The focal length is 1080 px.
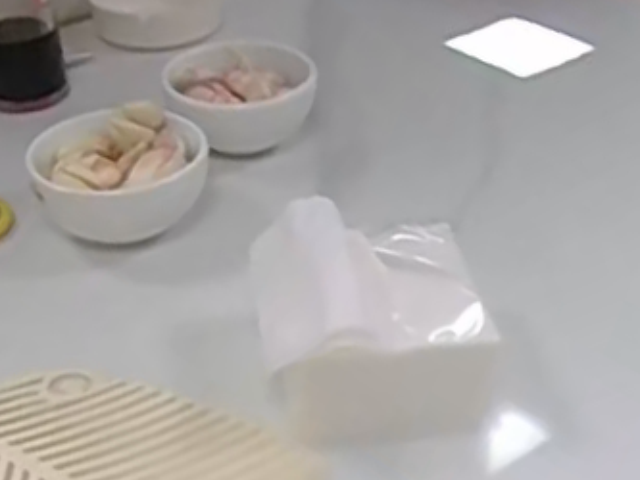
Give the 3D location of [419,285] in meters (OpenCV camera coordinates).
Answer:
(0.045, 0.020, 0.487)

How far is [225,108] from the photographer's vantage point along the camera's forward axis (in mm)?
657

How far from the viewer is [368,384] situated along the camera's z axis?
1.482 feet

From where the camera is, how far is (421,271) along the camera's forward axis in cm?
49.6

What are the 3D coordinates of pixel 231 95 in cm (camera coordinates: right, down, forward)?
(-5.5, -9.1, 67.4)

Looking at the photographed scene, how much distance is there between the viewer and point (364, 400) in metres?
0.457

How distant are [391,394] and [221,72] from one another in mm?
305

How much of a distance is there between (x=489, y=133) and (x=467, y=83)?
92 millimetres

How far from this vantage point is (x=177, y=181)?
579 mm

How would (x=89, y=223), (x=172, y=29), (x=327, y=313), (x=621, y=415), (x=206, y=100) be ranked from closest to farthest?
(x=327, y=313) → (x=621, y=415) → (x=89, y=223) → (x=206, y=100) → (x=172, y=29)

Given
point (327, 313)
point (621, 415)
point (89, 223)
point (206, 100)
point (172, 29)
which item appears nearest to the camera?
point (327, 313)

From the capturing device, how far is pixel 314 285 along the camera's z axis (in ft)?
1.506

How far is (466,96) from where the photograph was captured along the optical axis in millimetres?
770

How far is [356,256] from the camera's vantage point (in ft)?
1.570

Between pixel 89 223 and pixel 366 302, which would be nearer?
pixel 366 302

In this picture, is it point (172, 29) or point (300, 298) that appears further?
point (172, 29)

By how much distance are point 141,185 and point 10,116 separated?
0.740 feet

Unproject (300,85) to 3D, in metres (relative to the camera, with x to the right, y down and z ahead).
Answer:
(-0.012, -0.095, 0.666)

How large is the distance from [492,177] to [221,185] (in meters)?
0.164

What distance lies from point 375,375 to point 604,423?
11.0cm

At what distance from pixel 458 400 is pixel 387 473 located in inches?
1.70

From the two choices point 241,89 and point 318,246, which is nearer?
point 318,246

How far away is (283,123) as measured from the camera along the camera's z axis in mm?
673
